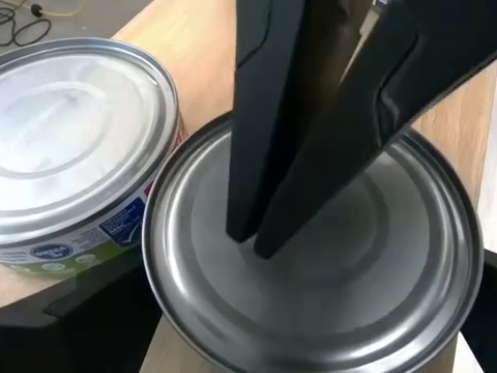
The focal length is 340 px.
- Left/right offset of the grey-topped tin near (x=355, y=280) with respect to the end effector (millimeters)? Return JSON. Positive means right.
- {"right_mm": 8}
